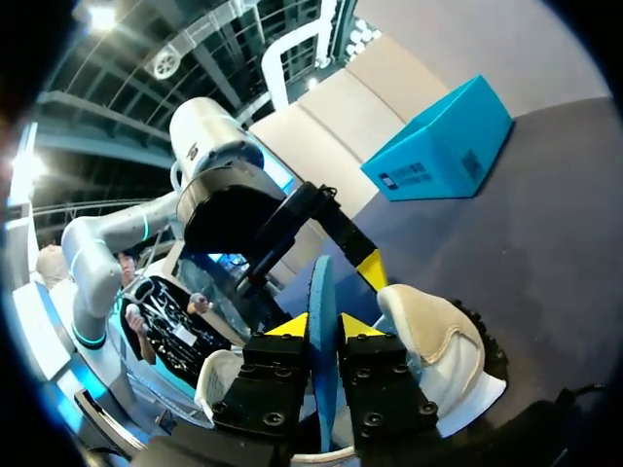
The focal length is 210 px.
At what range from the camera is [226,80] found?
3196mm

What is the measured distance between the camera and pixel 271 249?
0.587 feet

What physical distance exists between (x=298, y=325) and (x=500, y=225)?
10.29 inches

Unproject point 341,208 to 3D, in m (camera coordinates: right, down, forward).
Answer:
(0.149, -0.290, 1.931)

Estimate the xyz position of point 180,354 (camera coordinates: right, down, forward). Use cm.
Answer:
(-79.9, 63.7, 78.5)

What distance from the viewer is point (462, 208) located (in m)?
0.285

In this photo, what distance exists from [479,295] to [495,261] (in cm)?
4.5

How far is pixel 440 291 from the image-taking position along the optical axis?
0.214m

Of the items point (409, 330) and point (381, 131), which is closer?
point (409, 330)

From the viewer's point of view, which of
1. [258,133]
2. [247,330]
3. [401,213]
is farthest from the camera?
[247,330]

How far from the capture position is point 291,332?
9.1 centimetres

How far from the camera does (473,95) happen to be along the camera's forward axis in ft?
0.815

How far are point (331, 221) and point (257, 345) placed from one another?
11.1cm

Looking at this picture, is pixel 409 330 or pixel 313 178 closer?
pixel 409 330

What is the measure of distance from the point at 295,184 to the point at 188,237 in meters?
1.748

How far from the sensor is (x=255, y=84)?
12.902ft

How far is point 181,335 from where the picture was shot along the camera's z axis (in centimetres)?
85.9

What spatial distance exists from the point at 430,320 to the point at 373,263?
0.068 meters

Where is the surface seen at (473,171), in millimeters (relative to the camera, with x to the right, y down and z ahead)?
(251, -115, 268)

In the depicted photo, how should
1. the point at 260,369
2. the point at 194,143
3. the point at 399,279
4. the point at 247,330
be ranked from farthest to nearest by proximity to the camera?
the point at 247,330 → the point at 399,279 → the point at 194,143 → the point at 260,369

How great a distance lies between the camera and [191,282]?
2.085m

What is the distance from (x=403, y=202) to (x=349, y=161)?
5.475ft

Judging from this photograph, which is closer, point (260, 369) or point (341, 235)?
point (260, 369)
